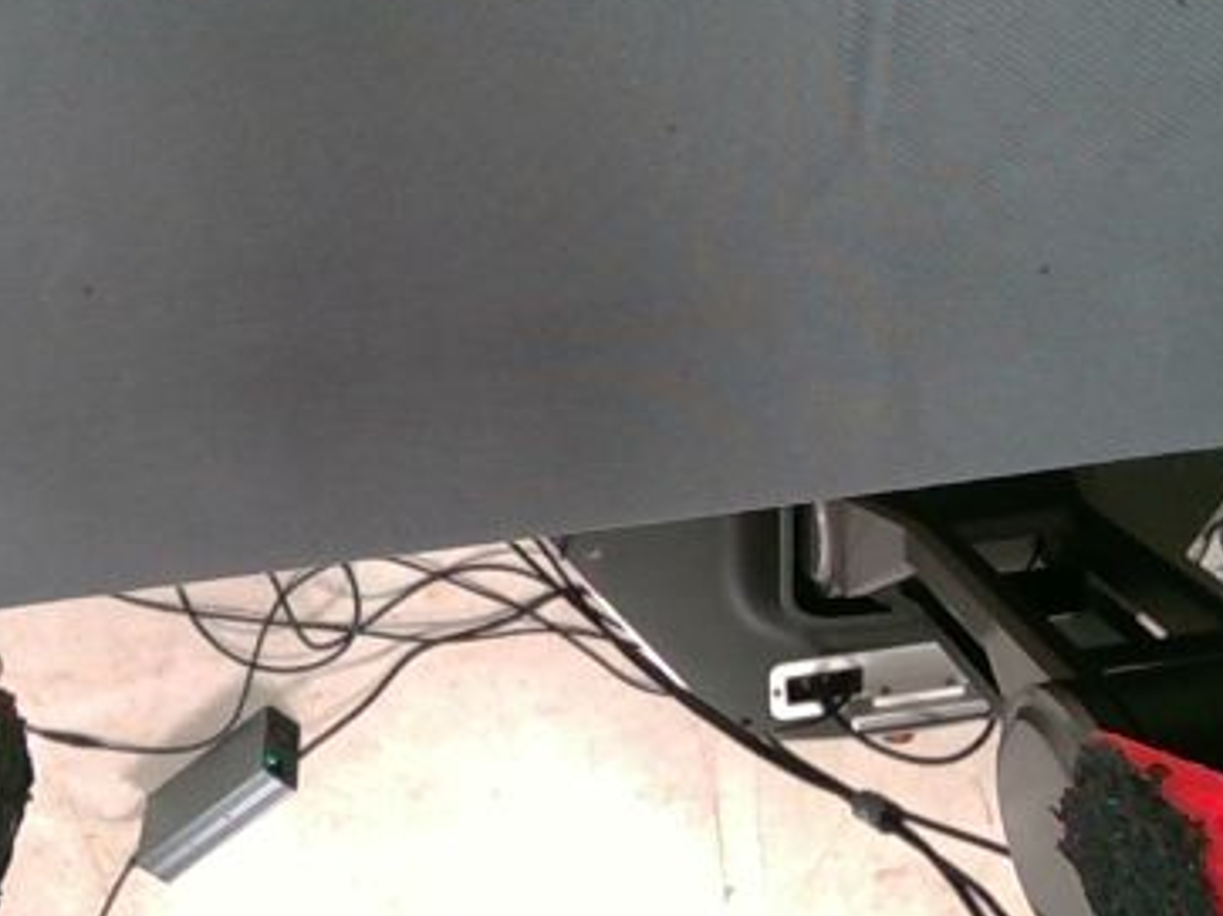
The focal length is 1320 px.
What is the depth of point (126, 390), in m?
0.22
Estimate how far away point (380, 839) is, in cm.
160.4
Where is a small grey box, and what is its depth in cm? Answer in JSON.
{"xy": [244, 775], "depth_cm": 139.0}
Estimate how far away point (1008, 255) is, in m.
0.22
